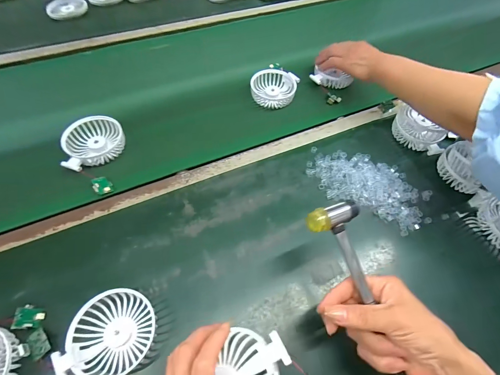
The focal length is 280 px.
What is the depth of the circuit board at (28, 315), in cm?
32.2
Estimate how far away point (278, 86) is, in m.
0.55
